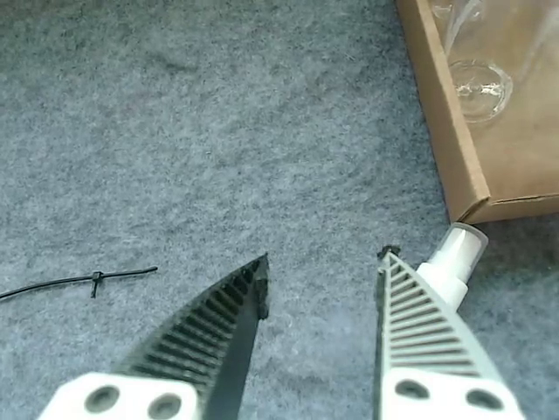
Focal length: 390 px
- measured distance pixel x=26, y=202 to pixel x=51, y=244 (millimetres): 34
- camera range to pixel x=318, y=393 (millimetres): 182
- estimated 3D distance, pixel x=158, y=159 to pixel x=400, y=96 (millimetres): 141
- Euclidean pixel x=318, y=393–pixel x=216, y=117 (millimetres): 157
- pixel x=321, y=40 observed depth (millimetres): 233
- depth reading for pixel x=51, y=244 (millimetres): 228
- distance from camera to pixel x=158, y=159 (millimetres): 231
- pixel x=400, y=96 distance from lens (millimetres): 215
